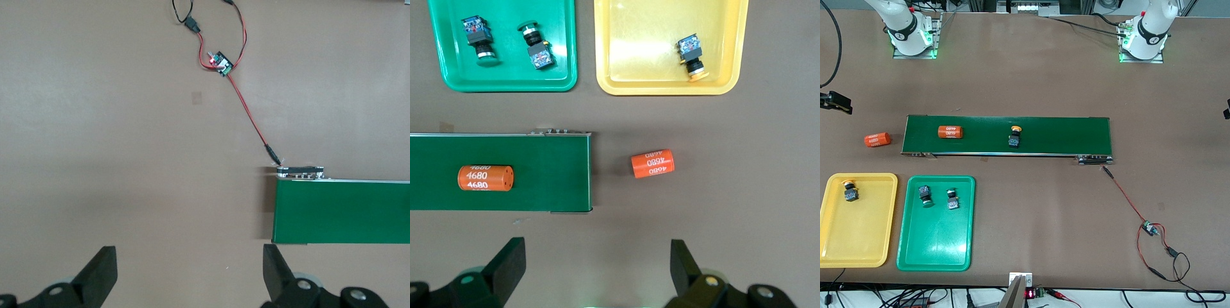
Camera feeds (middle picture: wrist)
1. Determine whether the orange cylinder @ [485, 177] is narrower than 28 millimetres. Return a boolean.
False
